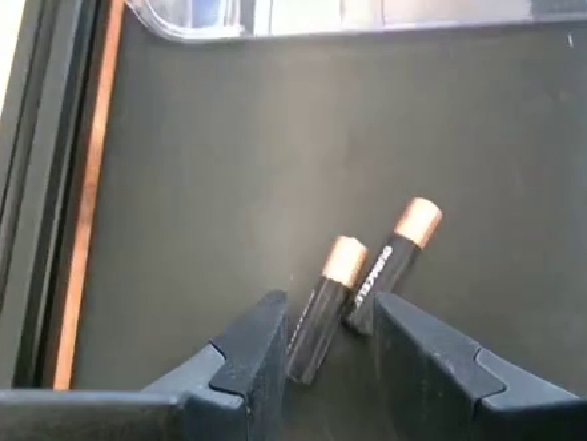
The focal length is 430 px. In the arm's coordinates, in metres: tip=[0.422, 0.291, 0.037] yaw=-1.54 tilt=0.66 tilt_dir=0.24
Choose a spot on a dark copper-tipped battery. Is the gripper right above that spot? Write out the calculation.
Dark copper-tipped battery: pixel (316, 329)
Going straight down, the gripper lands at: (336, 323)
Gap right in the image ~ -0.006 m
Gap up in the image ~ -0.002 m
Image right, in the arm's axes = (cos(yaw), sin(yaw)) = (cos(-1.54), sin(-1.54)) = (0.031, -1.000)
Image up, in the arm's axes = (-sin(yaw), cos(yaw)) = (1.000, 0.031)
Move = gap right * image right + gap up * image up = -0.006 * (0.031, -1.000) + (-0.002) * (1.000, 0.031) = (-0.002, 0.006) m
Target = tip + move = (0.422, 0.291) + (-0.002, 0.006) = (0.420, 0.297) m
Distance to move = sqrt((-0.002)**2 + 0.006**2) = 0.006 m
Lined up (within 0.02 m)? 0.006 < 0.02, so yes
